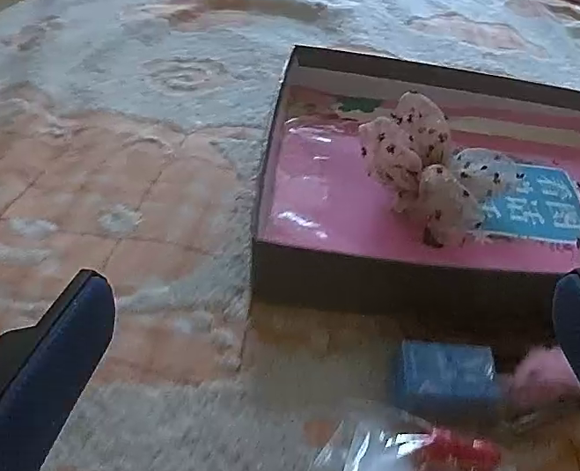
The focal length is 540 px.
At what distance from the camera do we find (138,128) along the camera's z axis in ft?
1.19

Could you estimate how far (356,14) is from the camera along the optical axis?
570 mm

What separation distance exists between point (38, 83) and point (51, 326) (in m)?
0.36

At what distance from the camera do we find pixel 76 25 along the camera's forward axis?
46.4 centimetres

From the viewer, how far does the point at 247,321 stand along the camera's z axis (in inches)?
9.91

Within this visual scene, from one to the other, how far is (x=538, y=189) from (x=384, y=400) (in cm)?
20.7

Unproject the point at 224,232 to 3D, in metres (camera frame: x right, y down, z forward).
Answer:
(-0.036, -0.001, 0.297)

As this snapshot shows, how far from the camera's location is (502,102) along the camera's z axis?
16.38 inches

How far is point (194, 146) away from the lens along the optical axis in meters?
0.36

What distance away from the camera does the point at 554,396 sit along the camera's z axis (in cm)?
19.3

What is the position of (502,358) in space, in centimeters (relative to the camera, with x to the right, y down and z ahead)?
(10.0, 6.2, 24.3)

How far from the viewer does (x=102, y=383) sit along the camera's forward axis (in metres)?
0.21

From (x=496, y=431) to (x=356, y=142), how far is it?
227mm

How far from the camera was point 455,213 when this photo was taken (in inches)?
11.51

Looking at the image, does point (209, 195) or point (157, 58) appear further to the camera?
point (157, 58)

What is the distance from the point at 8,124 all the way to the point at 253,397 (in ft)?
0.86

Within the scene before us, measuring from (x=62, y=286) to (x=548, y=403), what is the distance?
0.22 m

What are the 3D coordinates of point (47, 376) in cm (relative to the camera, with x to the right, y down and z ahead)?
(-4.2, 2.6, 8.6)

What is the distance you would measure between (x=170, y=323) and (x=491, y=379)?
141 mm

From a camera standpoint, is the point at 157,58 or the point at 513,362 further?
the point at 157,58

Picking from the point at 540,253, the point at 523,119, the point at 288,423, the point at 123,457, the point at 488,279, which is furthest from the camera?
the point at 523,119

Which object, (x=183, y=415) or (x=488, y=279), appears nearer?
(x=183, y=415)

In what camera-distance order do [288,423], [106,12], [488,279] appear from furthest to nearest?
1. [106,12]
2. [488,279]
3. [288,423]
